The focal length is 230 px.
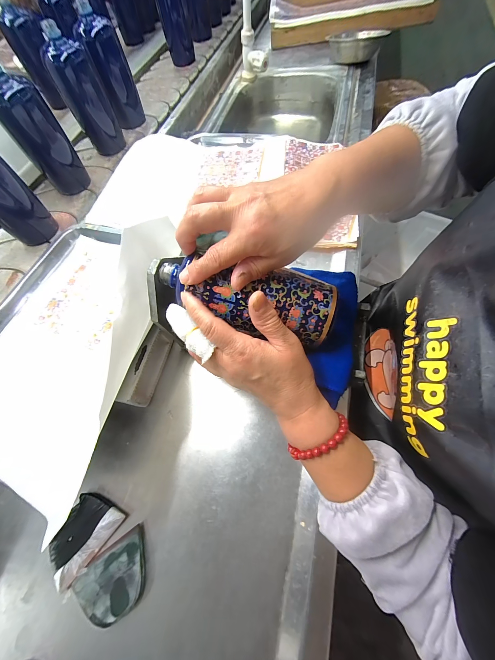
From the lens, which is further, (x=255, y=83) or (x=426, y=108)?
(x=255, y=83)

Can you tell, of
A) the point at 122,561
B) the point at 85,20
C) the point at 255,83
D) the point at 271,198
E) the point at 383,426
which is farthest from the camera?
the point at 255,83

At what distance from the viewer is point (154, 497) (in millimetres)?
278

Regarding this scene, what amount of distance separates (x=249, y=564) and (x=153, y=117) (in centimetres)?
93.4

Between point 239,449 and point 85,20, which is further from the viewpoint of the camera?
point 85,20

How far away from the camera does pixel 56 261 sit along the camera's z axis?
1.313 feet

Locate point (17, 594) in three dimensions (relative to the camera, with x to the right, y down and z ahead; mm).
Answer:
(-252, 289, 257)

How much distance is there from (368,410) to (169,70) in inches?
44.65

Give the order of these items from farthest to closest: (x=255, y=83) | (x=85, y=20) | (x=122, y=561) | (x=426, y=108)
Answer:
(x=255, y=83) > (x=85, y=20) > (x=122, y=561) > (x=426, y=108)

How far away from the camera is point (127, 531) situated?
0.870 feet

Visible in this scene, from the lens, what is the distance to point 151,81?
0.72 m

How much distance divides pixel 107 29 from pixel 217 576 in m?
0.96

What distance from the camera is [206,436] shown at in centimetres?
29.8

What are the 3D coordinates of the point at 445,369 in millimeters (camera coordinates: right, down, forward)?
(162, 32, 193)

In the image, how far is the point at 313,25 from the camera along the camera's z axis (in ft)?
2.47

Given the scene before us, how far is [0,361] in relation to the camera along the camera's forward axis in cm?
32.5

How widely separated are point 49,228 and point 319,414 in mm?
588

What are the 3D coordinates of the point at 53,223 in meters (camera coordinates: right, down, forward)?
(-0.387, -0.213, 0.468)

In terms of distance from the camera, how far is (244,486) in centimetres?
26.9

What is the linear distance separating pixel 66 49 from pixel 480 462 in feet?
2.73

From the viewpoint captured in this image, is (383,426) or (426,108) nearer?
(426,108)

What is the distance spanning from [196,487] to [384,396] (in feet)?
0.88

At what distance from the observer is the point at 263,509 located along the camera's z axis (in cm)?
25.9
